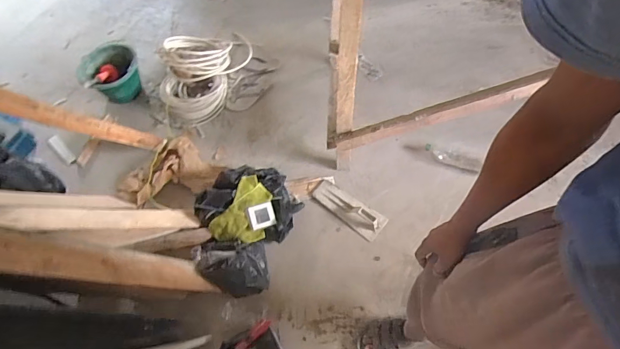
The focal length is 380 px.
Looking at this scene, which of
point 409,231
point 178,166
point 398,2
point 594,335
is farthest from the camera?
point 398,2

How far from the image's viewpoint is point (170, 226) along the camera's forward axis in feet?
4.590

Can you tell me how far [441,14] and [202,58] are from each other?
49.85 inches

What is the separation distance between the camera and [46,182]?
1524 millimetres

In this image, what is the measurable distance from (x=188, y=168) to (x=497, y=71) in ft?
4.834

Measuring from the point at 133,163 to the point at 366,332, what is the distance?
4.188ft

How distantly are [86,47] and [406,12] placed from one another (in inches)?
67.63

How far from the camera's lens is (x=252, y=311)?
1.326 meters

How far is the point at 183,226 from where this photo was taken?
1.423 m

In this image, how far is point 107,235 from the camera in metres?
1.185

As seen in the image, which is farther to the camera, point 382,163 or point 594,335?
point 382,163

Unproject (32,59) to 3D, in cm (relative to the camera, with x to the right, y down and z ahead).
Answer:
(-145.4, -60.1, 199.5)

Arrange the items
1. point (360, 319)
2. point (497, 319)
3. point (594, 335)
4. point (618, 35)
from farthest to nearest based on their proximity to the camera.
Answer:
point (360, 319) > point (497, 319) > point (594, 335) > point (618, 35)

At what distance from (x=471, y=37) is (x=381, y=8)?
49.9 centimetres

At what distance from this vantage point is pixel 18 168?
57.04 inches

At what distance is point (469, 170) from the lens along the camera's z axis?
155.0cm

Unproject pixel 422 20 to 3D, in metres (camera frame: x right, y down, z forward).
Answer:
(0.599, -0.819, 2.026)

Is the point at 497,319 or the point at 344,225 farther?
the point at 344,225

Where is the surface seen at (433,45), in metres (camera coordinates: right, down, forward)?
(0.618, -0.645, 1.907)

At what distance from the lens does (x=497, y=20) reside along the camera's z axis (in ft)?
6.434

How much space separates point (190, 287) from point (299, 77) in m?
1.120

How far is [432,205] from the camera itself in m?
1.496

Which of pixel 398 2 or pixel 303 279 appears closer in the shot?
pixel 303 279
